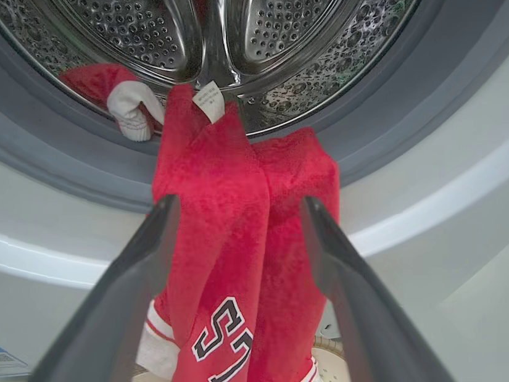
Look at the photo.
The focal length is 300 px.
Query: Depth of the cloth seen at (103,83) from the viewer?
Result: 21.7 cm
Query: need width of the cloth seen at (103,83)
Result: 3.1 cm
